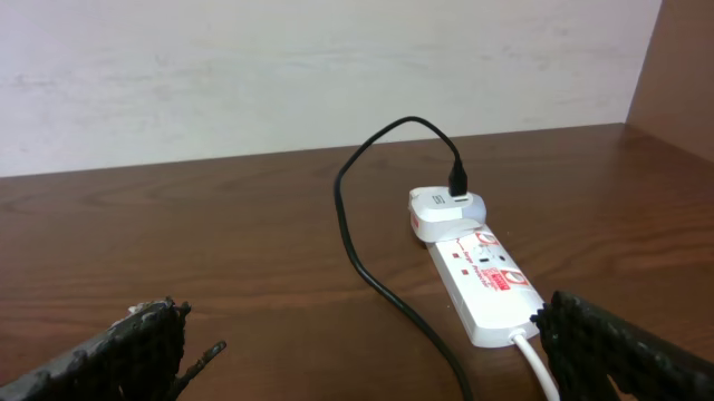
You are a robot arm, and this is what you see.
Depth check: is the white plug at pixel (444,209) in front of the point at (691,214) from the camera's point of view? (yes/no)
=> Yes
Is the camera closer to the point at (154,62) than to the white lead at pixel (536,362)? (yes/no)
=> No
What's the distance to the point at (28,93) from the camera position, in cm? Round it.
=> 53 centimeters
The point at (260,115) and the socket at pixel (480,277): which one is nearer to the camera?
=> The socket at pixel (480,277)
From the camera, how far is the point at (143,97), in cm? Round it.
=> 55 centimeters
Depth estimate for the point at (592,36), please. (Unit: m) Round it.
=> 0.58 meters
